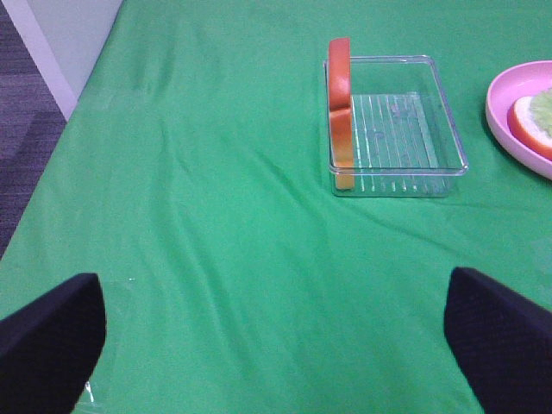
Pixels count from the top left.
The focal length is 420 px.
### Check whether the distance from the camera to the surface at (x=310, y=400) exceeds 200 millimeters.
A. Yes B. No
A.

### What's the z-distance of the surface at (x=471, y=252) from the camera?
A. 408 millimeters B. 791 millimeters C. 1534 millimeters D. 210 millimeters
A.

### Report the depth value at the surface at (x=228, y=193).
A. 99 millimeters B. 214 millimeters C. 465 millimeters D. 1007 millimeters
C.

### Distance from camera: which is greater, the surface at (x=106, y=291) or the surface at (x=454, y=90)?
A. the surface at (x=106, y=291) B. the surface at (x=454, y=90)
B.

